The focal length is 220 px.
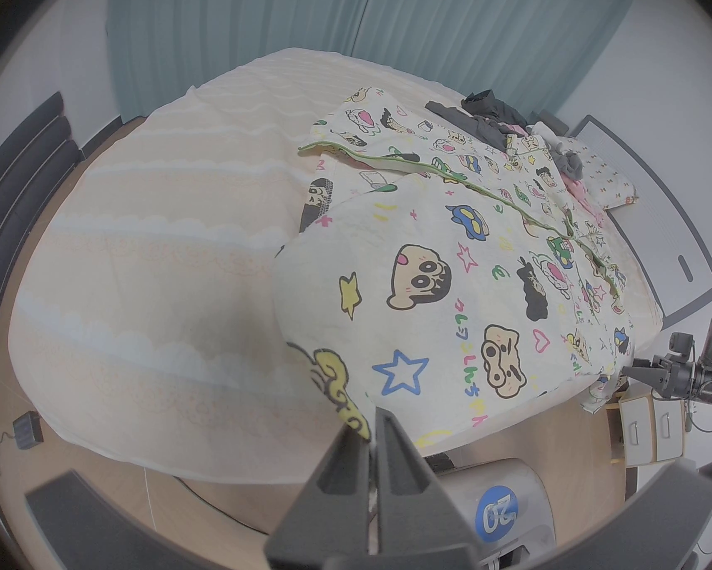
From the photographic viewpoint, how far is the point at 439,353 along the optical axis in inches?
4.15

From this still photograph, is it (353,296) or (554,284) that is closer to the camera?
(353,296)

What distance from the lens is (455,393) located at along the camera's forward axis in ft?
0.325

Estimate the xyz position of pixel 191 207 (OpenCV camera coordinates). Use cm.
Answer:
(-11.6, -5.6, 12.8)

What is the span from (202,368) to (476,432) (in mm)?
164

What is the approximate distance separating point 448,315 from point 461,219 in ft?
0.305

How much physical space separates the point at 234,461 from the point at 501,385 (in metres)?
0.156

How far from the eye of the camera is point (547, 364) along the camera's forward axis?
128mm

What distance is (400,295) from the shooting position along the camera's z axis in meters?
0.113

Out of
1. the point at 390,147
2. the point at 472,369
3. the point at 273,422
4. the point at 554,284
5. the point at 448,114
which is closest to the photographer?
the point at 273,422

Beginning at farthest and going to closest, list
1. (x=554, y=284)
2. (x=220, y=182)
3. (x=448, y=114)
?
(x=448, y=114), (x=554, y=284), (x=220, y=182)

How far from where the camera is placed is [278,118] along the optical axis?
22.1cm

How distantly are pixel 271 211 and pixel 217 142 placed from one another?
12.9 cm

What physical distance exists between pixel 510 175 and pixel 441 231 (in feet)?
1.030

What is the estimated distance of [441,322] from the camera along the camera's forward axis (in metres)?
0.114

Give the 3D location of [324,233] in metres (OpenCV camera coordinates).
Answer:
(-0.016, -0.026, 0.109)

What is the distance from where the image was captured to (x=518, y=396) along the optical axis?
10.7cm

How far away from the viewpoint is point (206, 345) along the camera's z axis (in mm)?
90

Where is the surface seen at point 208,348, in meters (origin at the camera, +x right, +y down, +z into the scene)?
(-0.070, 0.029, 0.089)

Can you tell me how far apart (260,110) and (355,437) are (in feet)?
1.146

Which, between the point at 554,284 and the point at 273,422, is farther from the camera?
the point at 554,284

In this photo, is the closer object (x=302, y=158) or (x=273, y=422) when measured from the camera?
(x=273, y=422)

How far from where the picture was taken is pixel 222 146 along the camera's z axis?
0.565 ft
